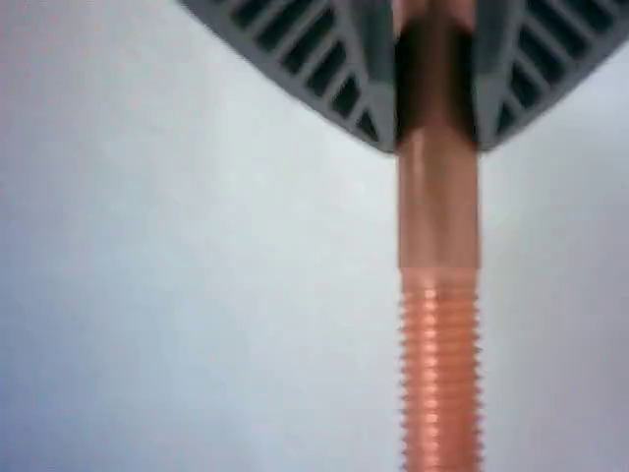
From the camera, how far is point (452, 132) in centimetres? Round it. Answer: 8 centimeters
Could you work out the distance between point (433, 78) and point (452, 132) in centimetres? Round it. Answer: 1 centimeter
Determine whether point (433, 78) is positioned at a distance of less than 4 centimeters from the camera. Answer: No
